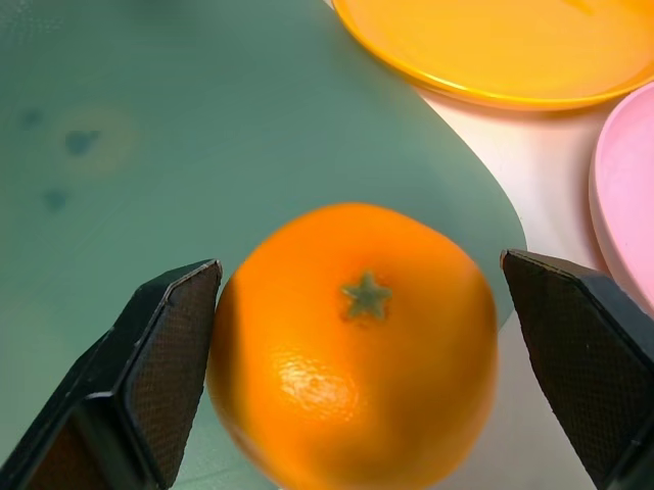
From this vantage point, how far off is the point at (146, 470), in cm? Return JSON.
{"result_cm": 6.2}
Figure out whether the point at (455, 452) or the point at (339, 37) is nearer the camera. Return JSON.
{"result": "point at (455, 452)"}
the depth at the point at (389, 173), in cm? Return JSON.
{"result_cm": 18.6}
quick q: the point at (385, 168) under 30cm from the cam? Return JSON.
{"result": true}
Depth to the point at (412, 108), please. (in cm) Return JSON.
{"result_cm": 20.8}
